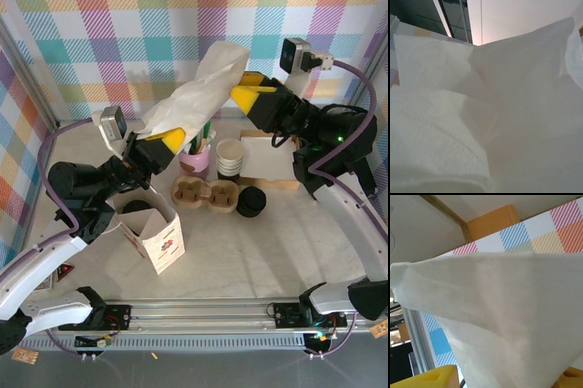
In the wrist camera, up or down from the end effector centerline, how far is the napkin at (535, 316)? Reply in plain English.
About 1.1 inches up.
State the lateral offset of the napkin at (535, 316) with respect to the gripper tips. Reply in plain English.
Roughly 0.5 inches to the right for the napkin at (535, 316).
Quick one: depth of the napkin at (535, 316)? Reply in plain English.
3.2 inches or so.
